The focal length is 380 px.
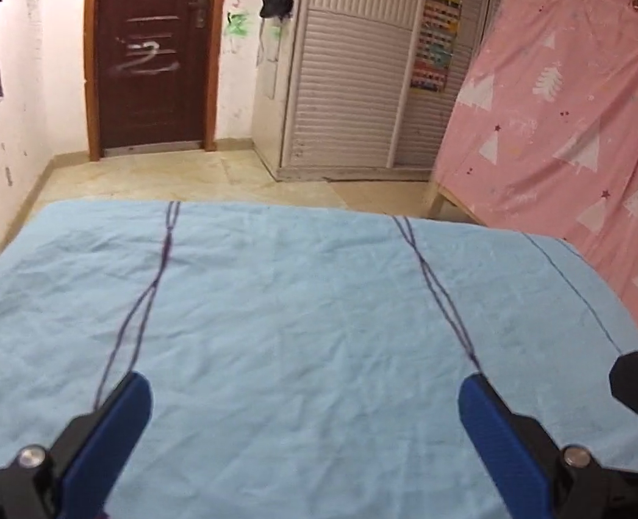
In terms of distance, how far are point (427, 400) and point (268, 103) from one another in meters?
2.25

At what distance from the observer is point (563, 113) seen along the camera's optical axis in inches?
48.46

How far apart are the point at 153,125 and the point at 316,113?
45.04 inches

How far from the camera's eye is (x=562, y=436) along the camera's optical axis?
17.1 centimetres

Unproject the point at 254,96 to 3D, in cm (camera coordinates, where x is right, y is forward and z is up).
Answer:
(-43.2, 239.6, 112.9)

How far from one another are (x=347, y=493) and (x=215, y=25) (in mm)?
2565

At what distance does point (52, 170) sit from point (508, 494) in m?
2.76

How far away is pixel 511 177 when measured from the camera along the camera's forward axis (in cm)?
148.1

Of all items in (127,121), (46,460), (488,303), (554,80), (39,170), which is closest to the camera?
(46,460)

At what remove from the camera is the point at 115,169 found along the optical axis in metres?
2.12

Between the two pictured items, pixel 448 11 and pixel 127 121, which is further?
pixel 127 121

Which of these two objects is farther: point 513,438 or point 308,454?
point 308,454

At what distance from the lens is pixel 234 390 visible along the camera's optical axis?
17.5cm

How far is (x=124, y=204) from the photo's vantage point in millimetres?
307

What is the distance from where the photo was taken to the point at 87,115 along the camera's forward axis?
200.3cm

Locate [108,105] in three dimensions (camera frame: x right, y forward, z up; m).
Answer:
(-1.379, 2.066, 1.044)

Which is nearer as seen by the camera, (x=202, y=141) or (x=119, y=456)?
(x=119, y=456)

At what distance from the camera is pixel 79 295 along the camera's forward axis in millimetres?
206

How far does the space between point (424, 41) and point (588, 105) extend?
123.2 centimetres

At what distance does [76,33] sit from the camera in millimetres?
1668

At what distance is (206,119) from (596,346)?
2584mm

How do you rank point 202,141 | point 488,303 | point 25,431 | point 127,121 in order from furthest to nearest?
point 202,141 → point 127,121 → point 488,303 → point 25,431

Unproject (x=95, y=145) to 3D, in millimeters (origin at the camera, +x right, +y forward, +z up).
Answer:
(-1498, 2138, 790)
